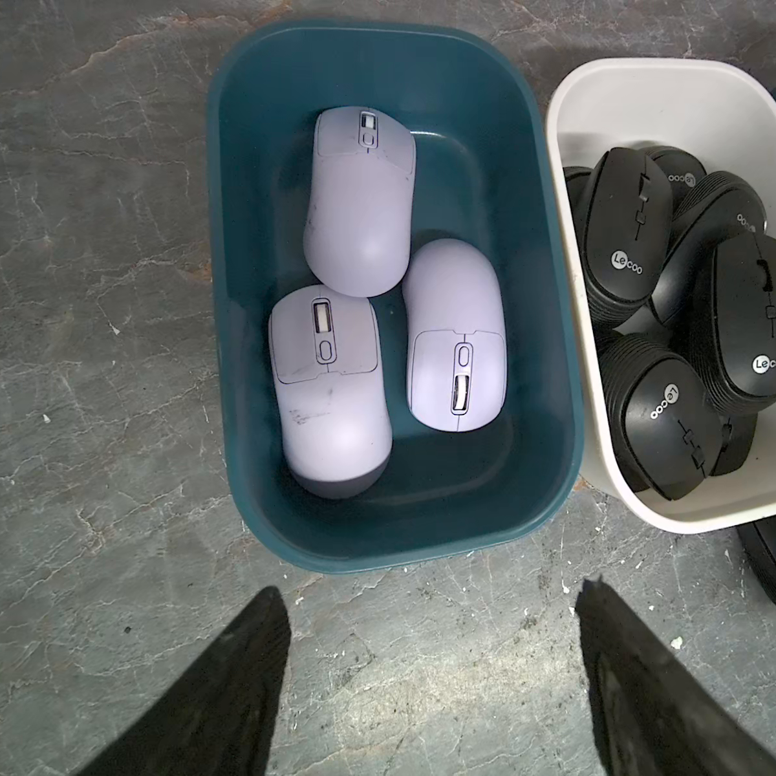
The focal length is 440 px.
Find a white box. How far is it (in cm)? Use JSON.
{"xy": [697, 106], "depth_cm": 28.1}
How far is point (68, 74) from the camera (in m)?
0.25
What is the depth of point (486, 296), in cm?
24.6
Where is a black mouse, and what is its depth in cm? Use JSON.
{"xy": [624, 211], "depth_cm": 24.2}
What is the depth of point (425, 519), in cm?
23.2
